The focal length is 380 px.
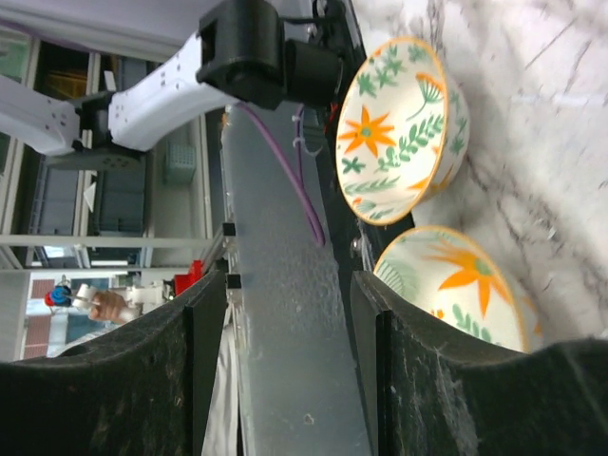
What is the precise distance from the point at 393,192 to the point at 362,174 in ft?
0.101

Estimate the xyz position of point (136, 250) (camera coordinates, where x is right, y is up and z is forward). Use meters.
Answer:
(-0.929, -0.113, 2.040)

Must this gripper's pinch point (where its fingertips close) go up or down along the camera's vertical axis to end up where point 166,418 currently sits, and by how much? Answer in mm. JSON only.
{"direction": "down", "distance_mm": 23}

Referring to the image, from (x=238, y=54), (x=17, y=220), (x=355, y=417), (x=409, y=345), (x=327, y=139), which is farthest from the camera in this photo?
(x=17, y=220)

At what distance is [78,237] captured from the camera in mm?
1740

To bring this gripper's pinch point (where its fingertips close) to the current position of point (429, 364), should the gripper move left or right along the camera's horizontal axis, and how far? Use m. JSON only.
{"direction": "right", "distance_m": 0.027}

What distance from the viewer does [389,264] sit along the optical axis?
0.827ft

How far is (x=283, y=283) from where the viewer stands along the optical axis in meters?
0.553

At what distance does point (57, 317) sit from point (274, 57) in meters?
2.325

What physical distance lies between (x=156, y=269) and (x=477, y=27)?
222.3 cm

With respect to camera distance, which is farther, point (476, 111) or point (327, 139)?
point (327, 139)

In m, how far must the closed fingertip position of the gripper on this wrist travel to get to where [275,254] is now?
0.434

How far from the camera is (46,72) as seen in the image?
200.1 centimetres

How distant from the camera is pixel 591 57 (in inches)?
7.39

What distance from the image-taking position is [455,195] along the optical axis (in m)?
0.266

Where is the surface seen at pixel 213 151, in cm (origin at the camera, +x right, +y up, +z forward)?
(-55.8, 47.1, 225.3)

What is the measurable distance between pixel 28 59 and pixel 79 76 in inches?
9.13

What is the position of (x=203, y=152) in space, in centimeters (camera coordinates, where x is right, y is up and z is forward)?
(-61.3, 46.4, 224.4)

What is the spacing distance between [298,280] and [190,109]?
250 mm

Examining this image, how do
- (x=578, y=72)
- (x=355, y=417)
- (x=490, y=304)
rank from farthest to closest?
(x=355, y=417)
(x=490, y=304)
(x=578, y=72)

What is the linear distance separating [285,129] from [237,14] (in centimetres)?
23.3

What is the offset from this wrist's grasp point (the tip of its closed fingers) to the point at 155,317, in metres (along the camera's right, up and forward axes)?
(-0.031, -0.004, -0.055)

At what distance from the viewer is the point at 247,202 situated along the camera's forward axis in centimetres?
72.7

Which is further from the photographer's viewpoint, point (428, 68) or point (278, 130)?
point (278, 130)

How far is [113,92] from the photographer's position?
1.526ft

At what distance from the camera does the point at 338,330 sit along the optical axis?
403 millimetres

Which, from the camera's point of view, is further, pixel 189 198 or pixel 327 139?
pixel 189 198
